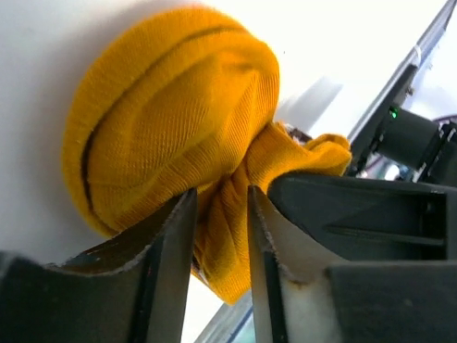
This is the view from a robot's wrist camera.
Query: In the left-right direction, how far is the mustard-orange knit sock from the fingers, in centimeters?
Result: left: 1.2
